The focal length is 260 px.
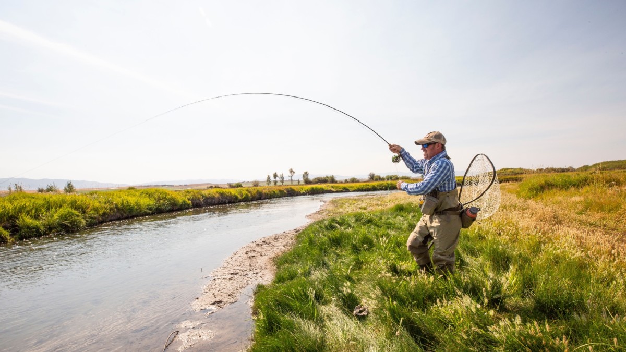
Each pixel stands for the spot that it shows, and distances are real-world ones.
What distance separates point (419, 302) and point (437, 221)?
1.30 metres

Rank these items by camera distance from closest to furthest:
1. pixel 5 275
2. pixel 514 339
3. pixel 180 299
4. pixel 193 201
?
pixel 514 339 < pixel 180 299 < pixel 5 275 < pixel 193 201

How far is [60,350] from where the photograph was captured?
4.60 metres

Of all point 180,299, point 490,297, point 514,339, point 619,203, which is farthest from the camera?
point 619,203

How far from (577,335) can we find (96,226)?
73.8 ft

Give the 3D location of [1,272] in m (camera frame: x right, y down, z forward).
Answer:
(-10.04, 3.11, 8.38)

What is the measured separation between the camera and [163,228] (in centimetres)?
1667

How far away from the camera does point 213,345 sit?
446cm

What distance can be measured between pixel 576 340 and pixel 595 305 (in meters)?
0.68

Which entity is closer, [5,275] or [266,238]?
[5,275]

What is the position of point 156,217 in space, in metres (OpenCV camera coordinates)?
(-13.01, 3.48, 21.64)

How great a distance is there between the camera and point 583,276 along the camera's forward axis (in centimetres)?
367

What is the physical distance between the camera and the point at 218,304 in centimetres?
613

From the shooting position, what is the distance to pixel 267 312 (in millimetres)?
4422

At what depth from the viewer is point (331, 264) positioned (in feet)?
20.4

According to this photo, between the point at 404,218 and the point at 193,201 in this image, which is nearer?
the point at 404,218

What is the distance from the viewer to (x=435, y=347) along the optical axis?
9.02 feet

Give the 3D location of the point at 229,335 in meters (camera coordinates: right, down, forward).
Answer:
(-1.52, 2.92, 4.75)

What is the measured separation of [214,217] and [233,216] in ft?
4.98

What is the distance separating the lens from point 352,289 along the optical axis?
4.50 meters

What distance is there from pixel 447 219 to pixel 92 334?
22.8 ft

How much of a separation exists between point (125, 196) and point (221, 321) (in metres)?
23.0

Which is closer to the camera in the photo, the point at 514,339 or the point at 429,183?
the point at 514,339
